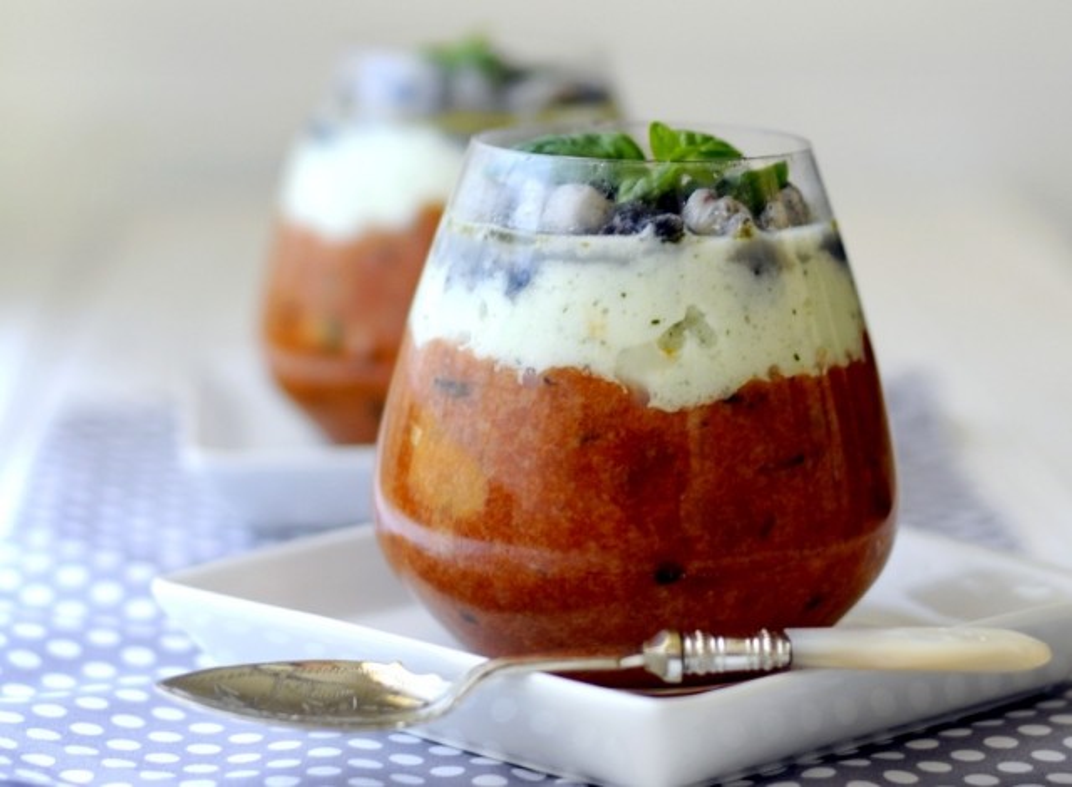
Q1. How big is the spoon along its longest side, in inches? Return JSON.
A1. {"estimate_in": 5.9}

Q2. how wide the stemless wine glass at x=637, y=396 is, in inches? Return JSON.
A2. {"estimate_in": 3.7}

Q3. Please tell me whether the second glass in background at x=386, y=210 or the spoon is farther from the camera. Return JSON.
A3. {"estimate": "second glass in background"}

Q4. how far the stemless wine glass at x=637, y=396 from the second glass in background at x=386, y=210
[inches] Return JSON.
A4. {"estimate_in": 9.9}

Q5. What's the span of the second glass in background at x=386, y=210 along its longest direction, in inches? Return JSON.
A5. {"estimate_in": 4.2}

